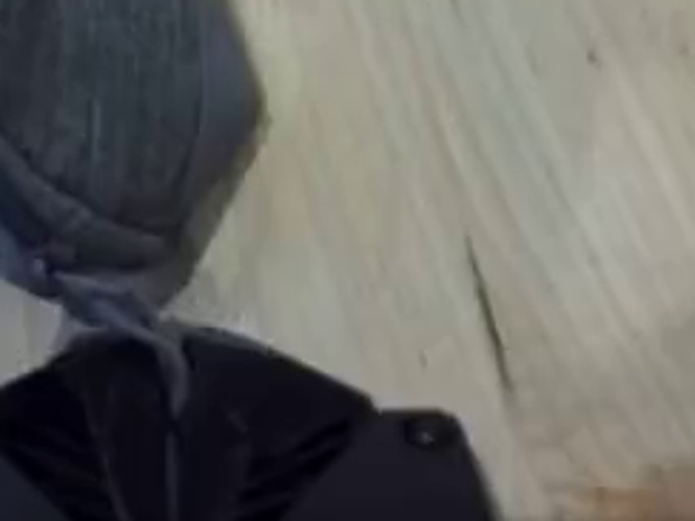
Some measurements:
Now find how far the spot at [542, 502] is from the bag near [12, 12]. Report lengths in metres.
0.132 m.
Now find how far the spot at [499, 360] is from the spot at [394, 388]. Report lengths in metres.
0.021 m.
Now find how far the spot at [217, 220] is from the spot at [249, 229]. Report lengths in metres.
0.007 m.
